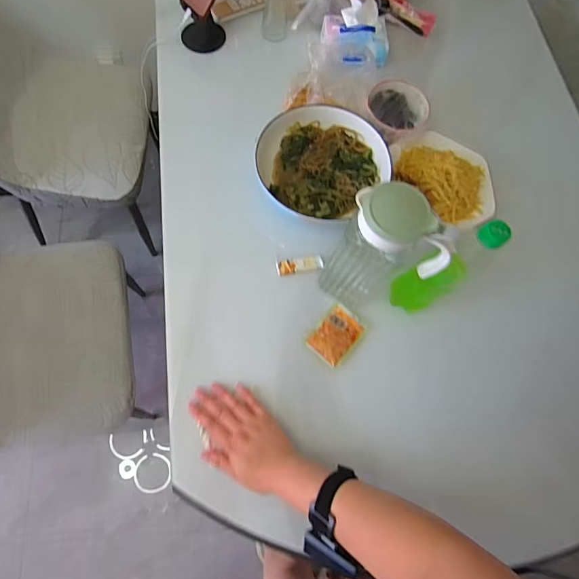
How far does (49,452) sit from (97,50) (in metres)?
1.265

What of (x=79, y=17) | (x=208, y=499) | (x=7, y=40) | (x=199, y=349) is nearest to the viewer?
(x=208, y=499)

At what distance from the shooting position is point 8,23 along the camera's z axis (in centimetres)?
100.2

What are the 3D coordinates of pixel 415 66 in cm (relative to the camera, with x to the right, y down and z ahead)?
(26.7, -48.0, 88.9)

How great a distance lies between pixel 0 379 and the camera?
83.0 centimetres

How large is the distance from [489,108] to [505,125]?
6.1 cm

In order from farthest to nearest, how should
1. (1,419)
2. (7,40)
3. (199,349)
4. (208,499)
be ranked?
1. (7,40)
2. (1,419)
3. (199,349)
4. (208,499)

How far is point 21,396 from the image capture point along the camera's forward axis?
828mm

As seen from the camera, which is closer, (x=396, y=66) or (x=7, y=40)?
(x=396, y=66)

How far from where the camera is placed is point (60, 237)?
141.3 centimetres

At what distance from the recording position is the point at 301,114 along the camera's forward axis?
2.425ft

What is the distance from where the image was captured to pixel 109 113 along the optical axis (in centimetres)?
105.7

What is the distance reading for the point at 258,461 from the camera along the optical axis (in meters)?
0.559

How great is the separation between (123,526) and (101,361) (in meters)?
0.598

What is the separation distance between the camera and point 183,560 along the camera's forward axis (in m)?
1.190

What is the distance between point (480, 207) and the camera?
29.54 inches

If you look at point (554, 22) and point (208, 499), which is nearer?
point (208, 499)

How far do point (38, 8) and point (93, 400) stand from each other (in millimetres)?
1099

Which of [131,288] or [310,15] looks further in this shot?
[131,288]

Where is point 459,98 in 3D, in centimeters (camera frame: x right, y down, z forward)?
(44.3, -50.5, 110.1)

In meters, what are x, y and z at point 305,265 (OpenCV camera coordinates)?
(0.025, -0.042, 0.693)

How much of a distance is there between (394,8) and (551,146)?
1.509 feet

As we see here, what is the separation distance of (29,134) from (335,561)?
44.90 inches
